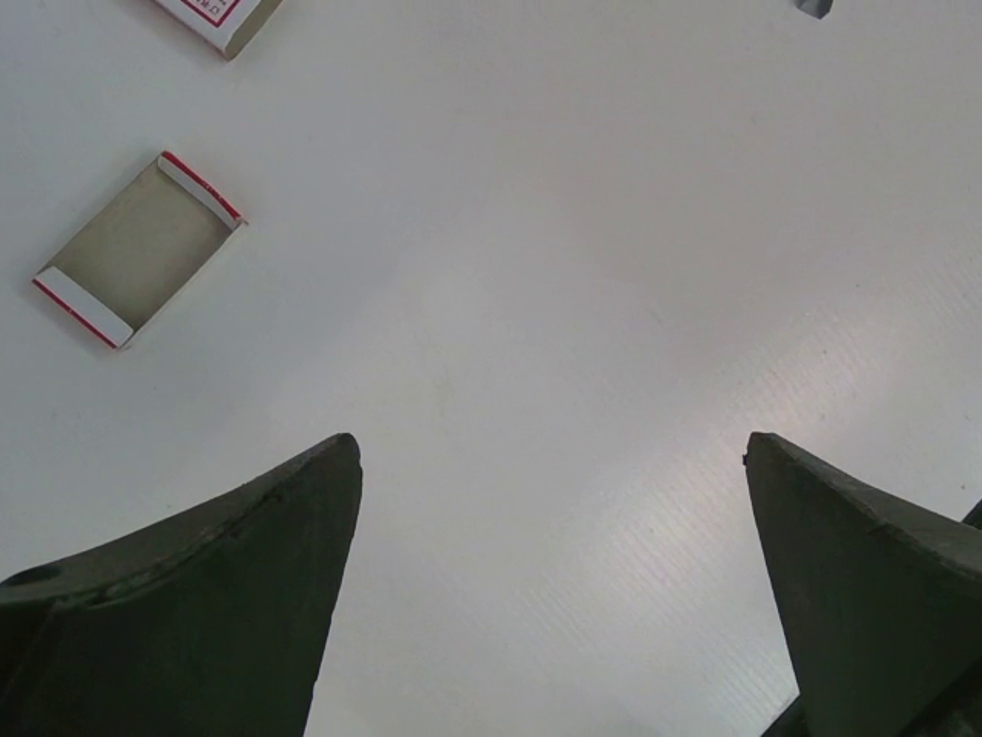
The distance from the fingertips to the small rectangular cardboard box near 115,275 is 0.204 meters.
